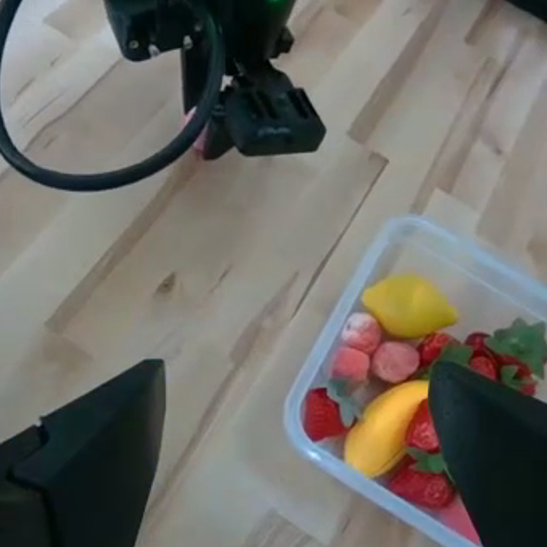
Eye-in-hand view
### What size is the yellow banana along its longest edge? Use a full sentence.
The actual length of the yellow banana is close to 6.6 cm.

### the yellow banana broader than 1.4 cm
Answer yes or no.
yes

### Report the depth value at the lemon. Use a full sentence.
The camera is separated from the lemon by 34.1 cm.

